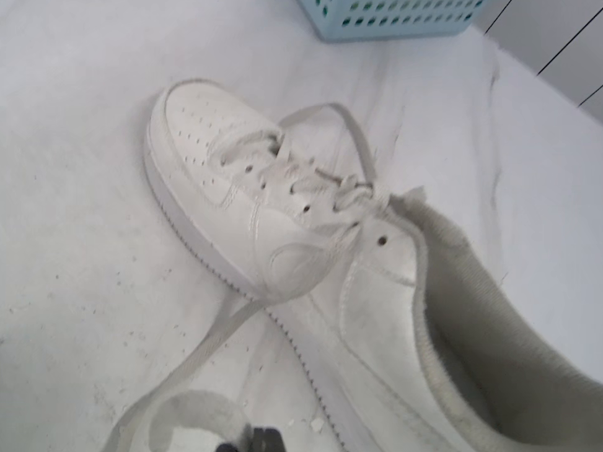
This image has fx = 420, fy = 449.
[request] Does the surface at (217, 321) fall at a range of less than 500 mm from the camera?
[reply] yep
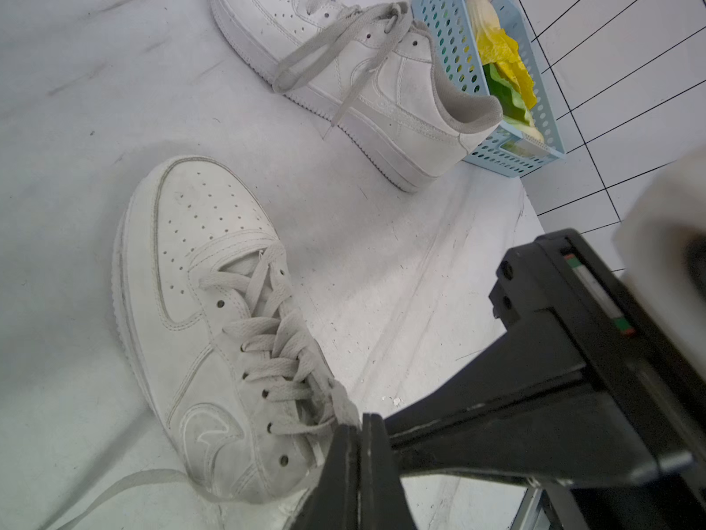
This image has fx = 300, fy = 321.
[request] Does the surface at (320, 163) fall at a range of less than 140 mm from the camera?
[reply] nope
